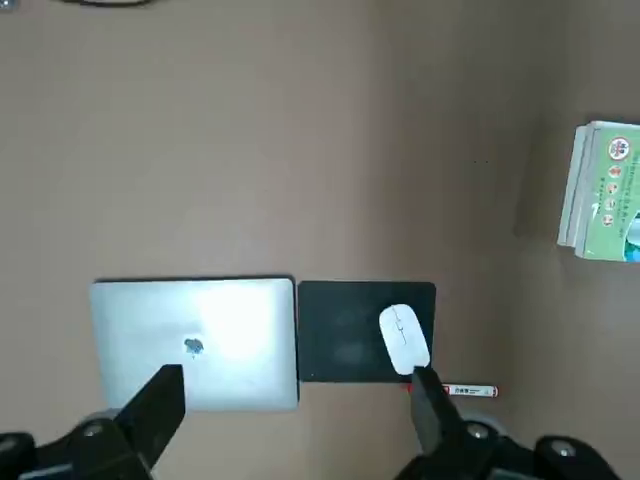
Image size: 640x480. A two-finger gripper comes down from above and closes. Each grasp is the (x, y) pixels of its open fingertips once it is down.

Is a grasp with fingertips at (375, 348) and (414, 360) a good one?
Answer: Yes

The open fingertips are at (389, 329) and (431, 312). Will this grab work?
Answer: No

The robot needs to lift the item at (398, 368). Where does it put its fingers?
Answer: [[378, 343], [426, 327]]

